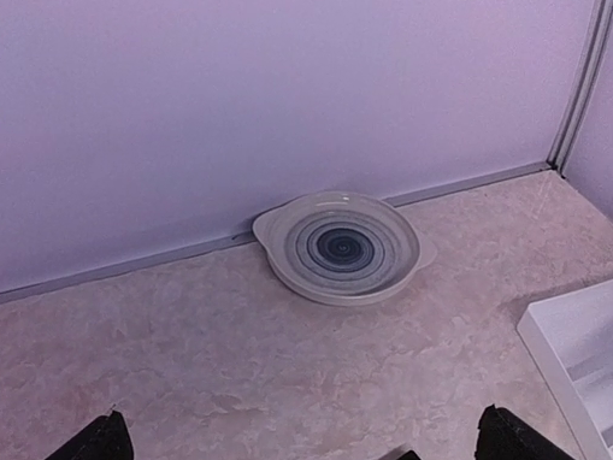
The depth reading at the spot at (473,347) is 42.2 cm.
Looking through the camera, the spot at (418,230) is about 56.2 cm away.
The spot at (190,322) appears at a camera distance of 43.7 cm.
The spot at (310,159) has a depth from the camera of 54.1 cm.
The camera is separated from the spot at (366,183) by 60.7 cm.
